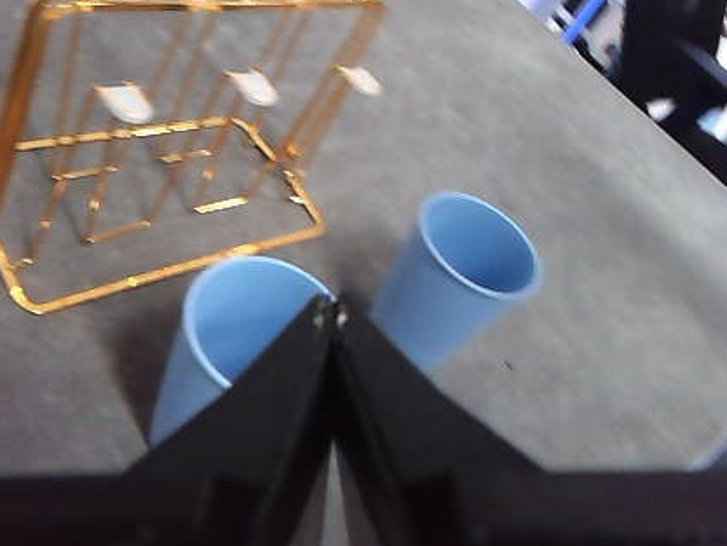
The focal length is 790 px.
Please estimate the fingertips' distance from the light blue cup located at (494, 273). Give it in millimeters.
379 mm
